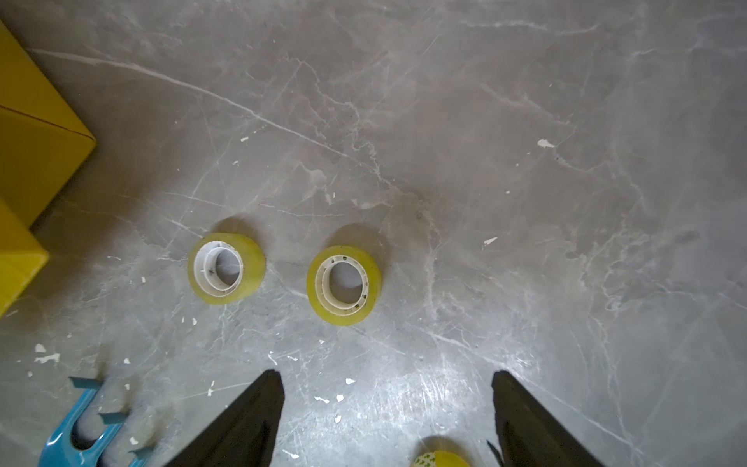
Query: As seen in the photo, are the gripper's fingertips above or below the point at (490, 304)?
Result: below
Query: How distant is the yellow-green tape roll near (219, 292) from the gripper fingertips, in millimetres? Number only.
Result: 140
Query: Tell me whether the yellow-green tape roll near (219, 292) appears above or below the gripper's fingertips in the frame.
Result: above
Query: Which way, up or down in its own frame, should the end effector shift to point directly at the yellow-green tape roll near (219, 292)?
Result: down
